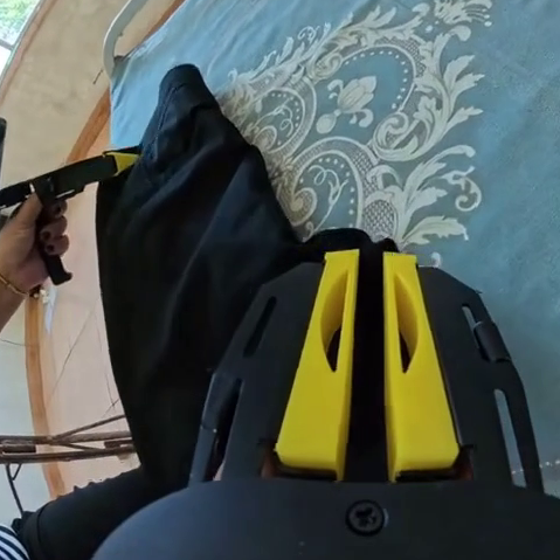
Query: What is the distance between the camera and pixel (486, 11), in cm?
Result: The depth is 15.4 centimeters.
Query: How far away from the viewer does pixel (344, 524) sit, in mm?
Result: I'd estimate 44 millimeters.
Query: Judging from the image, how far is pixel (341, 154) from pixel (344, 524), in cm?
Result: Best guess: 21.0 centimeters.
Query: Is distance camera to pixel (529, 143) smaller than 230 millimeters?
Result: Yes.
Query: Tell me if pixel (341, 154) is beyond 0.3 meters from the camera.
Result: No.
